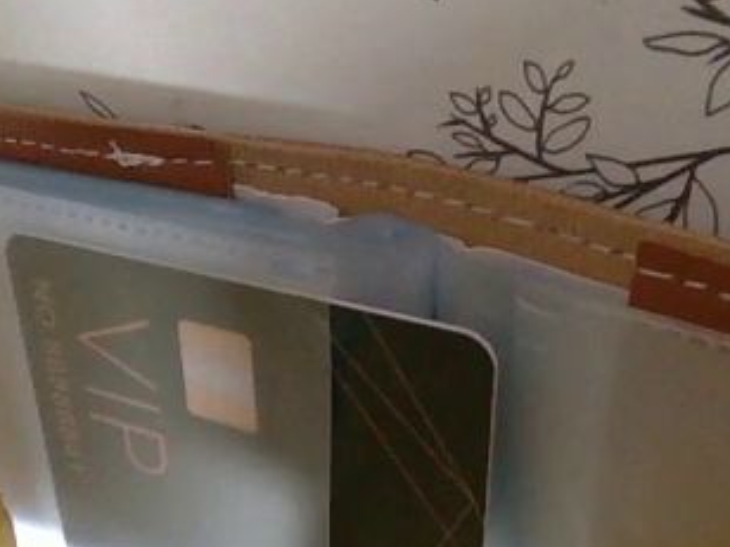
Report the depth value at the dark grey VIP credit card at pixel (242, 451).
Options: 5 cm | 1 cm | 10 cm | 2 cm
10 cm
Depth to the spot at pixel (423, 327), please.
Options: 4 cm | 8 cm | 33 cm | 16 cm
8 cm
how far away is the spot at pixel (423, 327) from the dark grey VIP credit card at pixel (242, 451)
Roughly is fine.
3 cm
the camera and the spot at pixel (122, 46) less than 6 cm apart?
Options: Yes | No
No
Is the gap between the camera and the spot at pixel (141, 394) smaller than 20 cm?
Options: No | Yes
Yes
What's the depth to the spot at pixel (439, 245)?
Options: 21 cm | 8 cm | 13 cm
8 cm
Depth to the spot at pixel (261, 522), please.
Options: 10 cm | 19 cm | 37 cm | 5 cm
10 cm
Find the distance between the spot at pixel (287, 484) and the camera.
Options: 19 cm | 7 cm | 13 cm | 9 cm
9 cm
